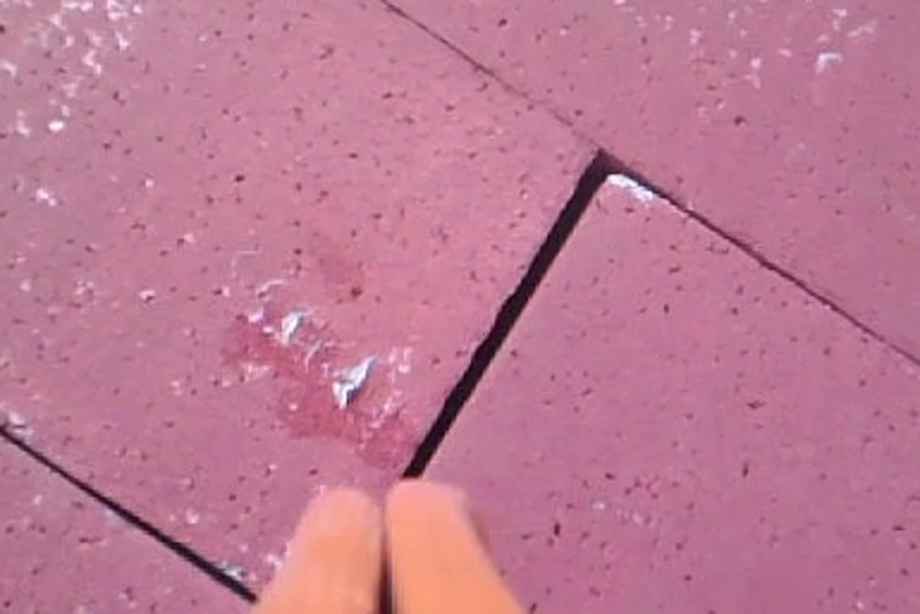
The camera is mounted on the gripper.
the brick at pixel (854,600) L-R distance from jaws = right 9.7 cm
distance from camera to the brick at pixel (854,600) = 24.7 cm
